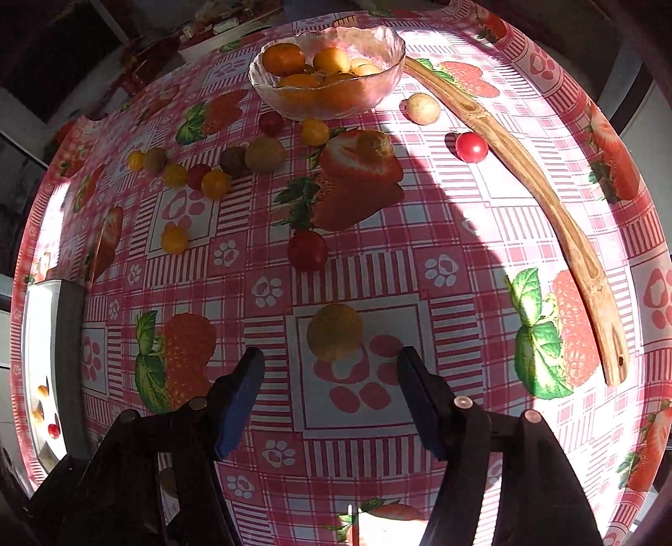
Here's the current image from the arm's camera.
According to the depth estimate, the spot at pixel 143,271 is 7 inches from the camera.
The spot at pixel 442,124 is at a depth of 6 inches.
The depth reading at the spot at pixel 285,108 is 6 inches.
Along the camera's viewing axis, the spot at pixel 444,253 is 5 inches out.
